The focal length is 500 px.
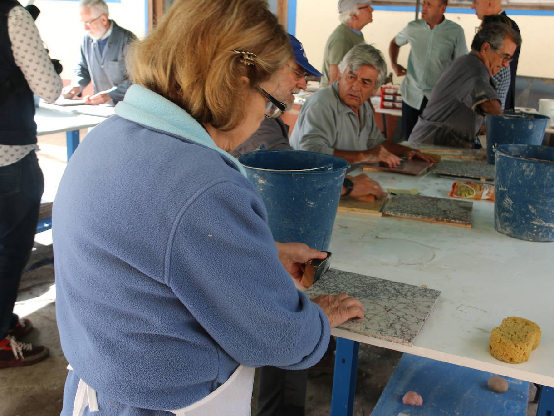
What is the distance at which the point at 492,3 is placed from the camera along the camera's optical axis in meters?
4.19

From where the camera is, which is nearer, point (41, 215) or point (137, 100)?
point (137, 100)

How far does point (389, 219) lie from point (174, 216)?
1275 mm

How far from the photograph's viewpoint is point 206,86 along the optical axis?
870mm

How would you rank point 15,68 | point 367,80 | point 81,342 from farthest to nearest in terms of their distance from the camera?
point 367,80, point 15,68, point 81,342

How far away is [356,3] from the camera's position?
4713mm

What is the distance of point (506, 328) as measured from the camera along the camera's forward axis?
1.06 meters

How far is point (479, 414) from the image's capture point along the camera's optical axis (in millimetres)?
1605

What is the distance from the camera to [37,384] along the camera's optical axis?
7.94 ft

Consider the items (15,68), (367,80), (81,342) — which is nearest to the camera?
(81,342)

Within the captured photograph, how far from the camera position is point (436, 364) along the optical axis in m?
1.85

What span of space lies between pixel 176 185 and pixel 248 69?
28 cm

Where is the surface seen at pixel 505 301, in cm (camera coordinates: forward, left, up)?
(127, -58, -24)

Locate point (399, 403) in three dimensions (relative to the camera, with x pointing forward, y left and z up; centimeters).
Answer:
(161, -39, -63)

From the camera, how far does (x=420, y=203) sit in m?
2.00

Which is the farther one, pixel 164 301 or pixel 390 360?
pixel 390 360

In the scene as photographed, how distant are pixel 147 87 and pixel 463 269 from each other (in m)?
1.02

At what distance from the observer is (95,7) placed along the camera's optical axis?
174 inches

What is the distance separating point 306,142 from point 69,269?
1791mm

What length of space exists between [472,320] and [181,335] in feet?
2.32

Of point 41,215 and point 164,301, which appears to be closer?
point 164,301

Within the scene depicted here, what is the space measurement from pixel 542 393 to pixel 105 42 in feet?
14.8

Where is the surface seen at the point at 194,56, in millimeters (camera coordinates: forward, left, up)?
(868, 141, 260)
